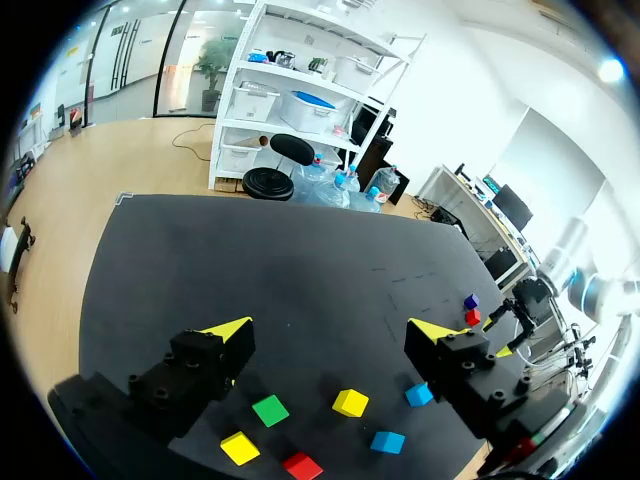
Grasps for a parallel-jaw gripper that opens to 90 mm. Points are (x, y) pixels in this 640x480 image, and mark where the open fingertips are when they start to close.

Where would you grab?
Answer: [[348, 386], [348, 421]]

